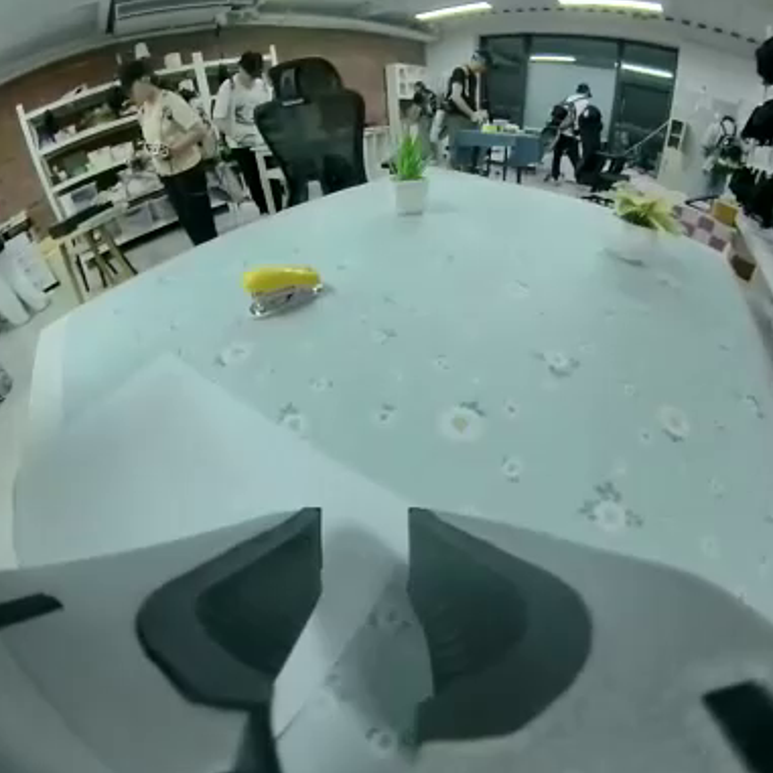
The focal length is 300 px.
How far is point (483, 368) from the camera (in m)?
0.174
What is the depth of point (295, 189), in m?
1.370
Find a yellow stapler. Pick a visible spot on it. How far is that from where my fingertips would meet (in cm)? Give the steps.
Where the fingertips would meet: at (341, 502), depth ≈ 10.7 cm
Yellow stapler: at (278, 289), depth ≈ 23.0 cm
Forward = object depth − fingertip depth = 23.0 − 10.7 = 12.3 cm
Right of the fingertips ≈ -5.7 cm
Down from the fingertips ≈ -10.8 cm
Distance = √(forward² + right² + down²) = √(12.3² + (-5.7)² + (-10.8)²) = 17.3 cm
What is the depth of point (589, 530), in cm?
10.1
